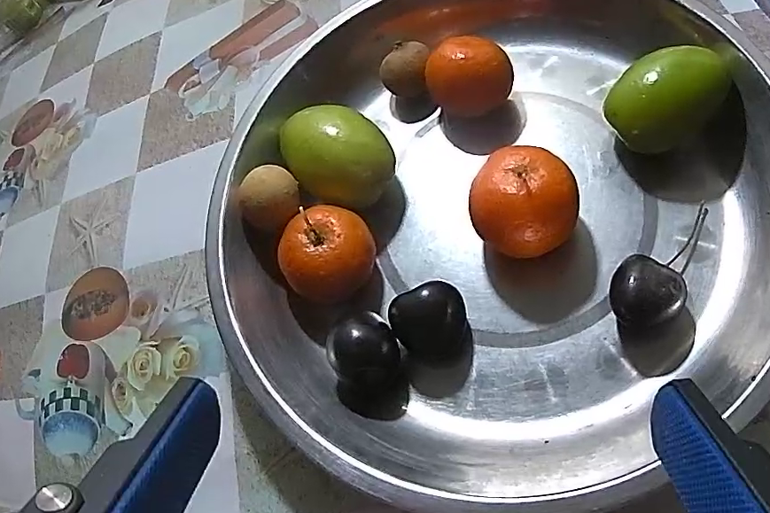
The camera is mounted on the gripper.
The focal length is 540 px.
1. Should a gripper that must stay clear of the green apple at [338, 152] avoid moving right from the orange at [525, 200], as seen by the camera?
No.
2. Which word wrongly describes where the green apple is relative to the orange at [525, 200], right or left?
Right.
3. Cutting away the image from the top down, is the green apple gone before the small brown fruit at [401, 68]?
No.
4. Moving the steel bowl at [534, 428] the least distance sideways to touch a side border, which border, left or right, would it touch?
Right.
